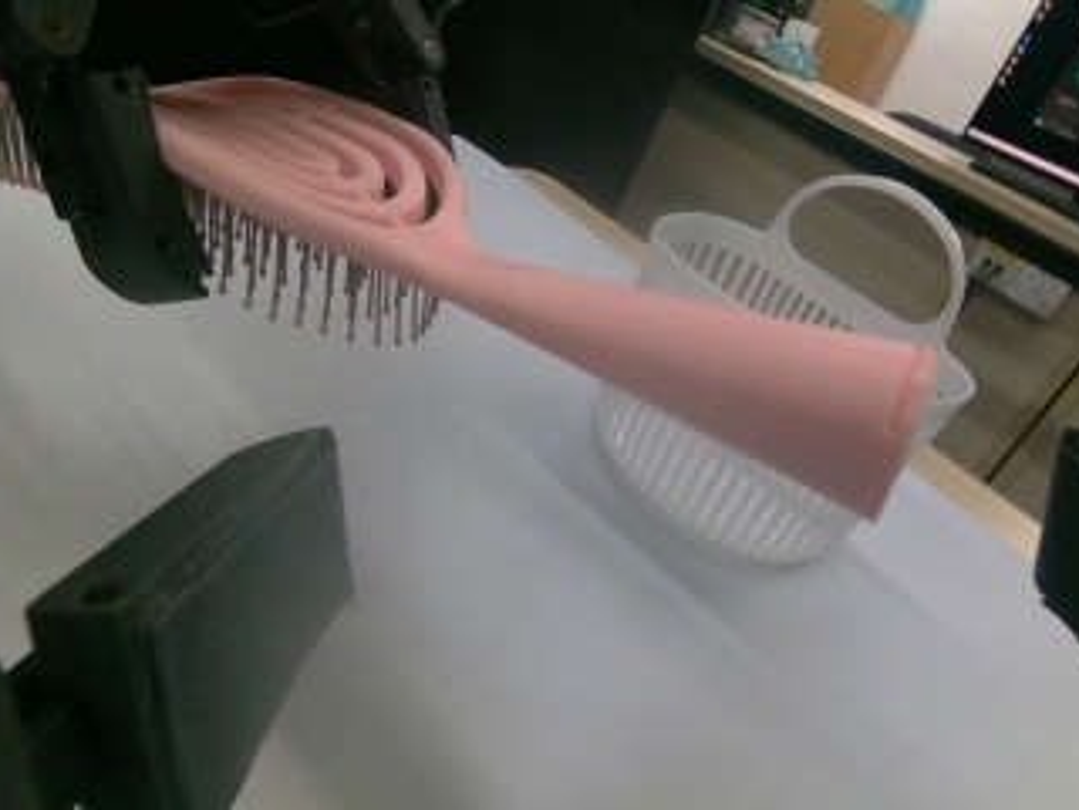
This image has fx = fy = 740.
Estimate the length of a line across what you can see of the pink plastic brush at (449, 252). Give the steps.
Real size ≈ 14.1 cm
Edge pixels: (164, 154), (919, 415)
Size in pixels = √((919 − 164)² + (415 − 154)²) = 799 px
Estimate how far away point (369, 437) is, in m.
0.273
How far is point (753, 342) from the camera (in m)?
0.125
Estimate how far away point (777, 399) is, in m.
0.122
